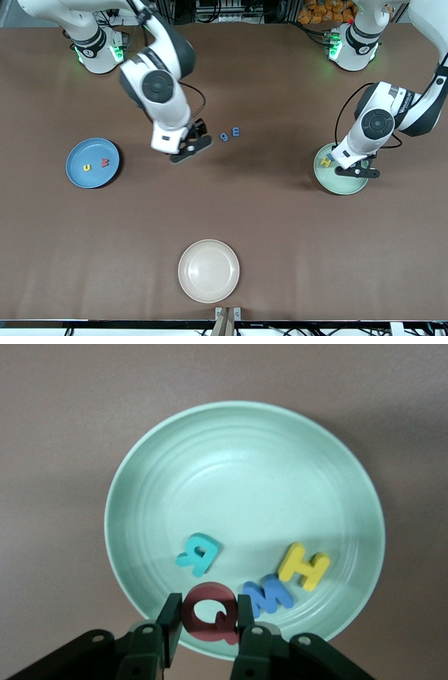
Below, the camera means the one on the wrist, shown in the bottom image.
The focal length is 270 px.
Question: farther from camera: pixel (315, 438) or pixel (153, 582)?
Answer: pixel (153, 582)

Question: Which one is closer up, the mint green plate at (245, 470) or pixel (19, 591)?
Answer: the mint green plate at (245, 470)

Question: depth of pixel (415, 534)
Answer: 19.5 cm

